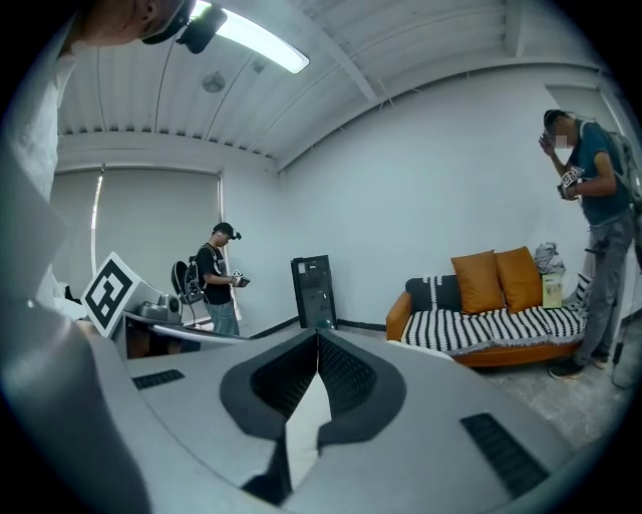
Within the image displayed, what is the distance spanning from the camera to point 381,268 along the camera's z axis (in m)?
1.673

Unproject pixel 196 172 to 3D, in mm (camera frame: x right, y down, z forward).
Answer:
(-1823, -1183, 1656)

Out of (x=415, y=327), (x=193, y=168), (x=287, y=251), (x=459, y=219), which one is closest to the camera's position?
(x=415, y=327)

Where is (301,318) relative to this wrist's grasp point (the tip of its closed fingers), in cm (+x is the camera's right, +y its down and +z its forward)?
(-22.4, 66.7, 149.4)

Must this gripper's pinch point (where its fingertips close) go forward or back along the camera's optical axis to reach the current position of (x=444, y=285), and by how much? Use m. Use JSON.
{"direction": "forward", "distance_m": 1.065}

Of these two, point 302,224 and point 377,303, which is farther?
point 302,224

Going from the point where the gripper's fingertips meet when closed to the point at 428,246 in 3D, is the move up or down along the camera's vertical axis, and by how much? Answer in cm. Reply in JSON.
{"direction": "up", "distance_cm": 12.8}

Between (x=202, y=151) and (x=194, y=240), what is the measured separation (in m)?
1.269

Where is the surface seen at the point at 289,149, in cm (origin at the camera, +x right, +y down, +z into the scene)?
(-55.5, -177.4, 223.7)

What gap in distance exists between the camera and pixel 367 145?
1.604m

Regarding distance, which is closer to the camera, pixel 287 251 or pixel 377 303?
pixel 377 303

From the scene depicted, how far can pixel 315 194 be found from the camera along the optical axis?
2.170 metres

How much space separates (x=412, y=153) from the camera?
1.306m

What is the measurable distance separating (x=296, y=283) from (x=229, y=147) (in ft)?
7.536

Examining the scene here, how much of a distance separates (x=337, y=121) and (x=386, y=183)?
1094 millimetres

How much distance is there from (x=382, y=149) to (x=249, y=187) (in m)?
1.966

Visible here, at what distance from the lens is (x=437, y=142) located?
43.84 inches

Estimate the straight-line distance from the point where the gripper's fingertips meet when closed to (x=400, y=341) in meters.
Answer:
1.167

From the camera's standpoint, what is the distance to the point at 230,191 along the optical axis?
191.0 centimetres

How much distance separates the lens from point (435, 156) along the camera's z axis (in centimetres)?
116.3

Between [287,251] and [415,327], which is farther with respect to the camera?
[287,251]

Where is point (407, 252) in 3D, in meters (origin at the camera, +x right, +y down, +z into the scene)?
(0.900, -0.016, 1.473)

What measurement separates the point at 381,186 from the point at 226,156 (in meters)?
2.244

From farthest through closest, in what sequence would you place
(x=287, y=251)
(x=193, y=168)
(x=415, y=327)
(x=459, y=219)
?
(x=287, y=251)
(x=193, y=168)
(x=459, y=219)
(x=415, y=327)

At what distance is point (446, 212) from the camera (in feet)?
3.891

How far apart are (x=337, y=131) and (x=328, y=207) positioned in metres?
1.149

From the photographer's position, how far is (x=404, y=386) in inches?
1.90
